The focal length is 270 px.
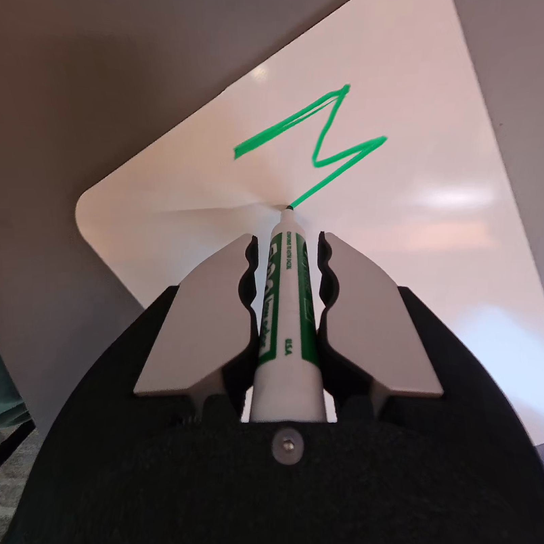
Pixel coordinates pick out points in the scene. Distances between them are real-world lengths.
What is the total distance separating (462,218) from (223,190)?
0.139 meters

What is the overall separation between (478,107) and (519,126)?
24 millimetres

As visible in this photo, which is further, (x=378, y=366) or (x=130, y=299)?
(x=130, y=299)

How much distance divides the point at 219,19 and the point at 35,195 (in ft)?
0.476

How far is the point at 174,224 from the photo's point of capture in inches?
6.61

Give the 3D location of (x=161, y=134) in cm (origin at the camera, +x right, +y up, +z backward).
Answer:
(-5.9, 7.6, -14.8)

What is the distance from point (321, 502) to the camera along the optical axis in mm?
45

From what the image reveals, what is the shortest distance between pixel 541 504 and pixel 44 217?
0.237 m

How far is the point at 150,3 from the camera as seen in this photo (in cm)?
12.5

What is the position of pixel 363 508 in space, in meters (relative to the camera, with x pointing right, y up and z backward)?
(0.015, -0.037, -0.044)

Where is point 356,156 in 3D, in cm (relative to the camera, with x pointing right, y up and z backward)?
(4.7, 6.3, -14.1)

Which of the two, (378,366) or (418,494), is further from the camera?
(378,366)

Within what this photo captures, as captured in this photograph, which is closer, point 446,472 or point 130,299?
point 446,472

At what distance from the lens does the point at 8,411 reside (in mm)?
282

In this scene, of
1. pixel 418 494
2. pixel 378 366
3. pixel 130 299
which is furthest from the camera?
pixel 130 299

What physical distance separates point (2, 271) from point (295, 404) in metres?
0.228

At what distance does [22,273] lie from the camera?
19.4cm

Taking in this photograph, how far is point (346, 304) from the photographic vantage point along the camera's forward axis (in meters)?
0.086

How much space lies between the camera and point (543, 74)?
118 millimetres

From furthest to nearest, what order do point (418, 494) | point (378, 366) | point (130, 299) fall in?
1. point (130, 299)
2. point (378, 366)
3. point (418, 494)

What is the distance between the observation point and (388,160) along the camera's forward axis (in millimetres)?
140

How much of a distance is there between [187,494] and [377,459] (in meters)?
0.032

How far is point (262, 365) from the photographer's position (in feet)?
0.238
